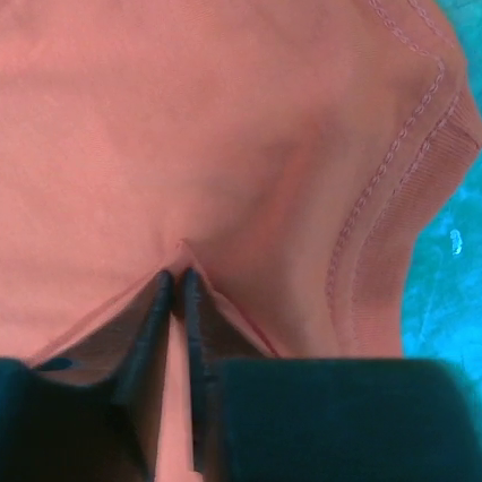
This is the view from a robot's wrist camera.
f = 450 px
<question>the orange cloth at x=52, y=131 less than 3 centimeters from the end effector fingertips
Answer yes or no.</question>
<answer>No.</answer>
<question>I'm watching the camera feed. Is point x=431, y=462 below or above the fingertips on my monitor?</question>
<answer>Below.</answer>
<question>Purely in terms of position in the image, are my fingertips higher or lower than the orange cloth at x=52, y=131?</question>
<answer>Lower.</answer>
